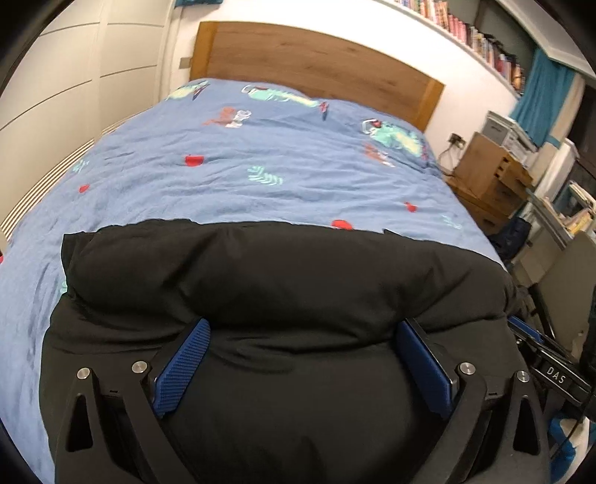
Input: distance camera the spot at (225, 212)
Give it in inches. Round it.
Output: about 14 inches
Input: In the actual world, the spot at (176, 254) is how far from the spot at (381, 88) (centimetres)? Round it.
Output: about 149 centimetres
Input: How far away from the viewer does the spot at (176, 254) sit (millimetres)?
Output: about 103 millimetres
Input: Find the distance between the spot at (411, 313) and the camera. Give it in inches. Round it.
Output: about 4 inches
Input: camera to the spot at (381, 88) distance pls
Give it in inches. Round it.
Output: about 42 inches
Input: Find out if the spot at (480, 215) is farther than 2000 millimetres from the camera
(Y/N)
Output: N
